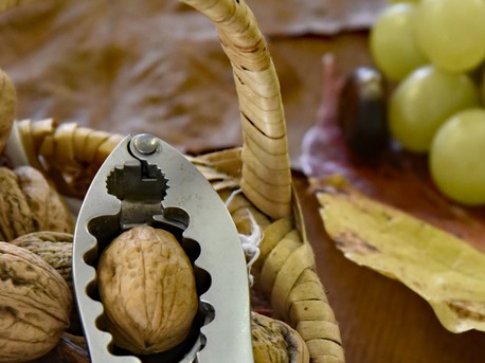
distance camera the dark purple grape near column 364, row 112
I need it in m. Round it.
I'd estimate 0.48 m.
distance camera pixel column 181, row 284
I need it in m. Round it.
I'd estimate 0.35 m.
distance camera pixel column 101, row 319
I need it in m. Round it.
I'd estimate 0.35 m.
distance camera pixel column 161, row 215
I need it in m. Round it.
I'd estimate 0.37 m.
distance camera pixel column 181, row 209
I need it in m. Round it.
I'd estimate 0.36 m.
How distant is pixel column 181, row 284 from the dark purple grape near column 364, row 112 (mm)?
I get 147 mm.
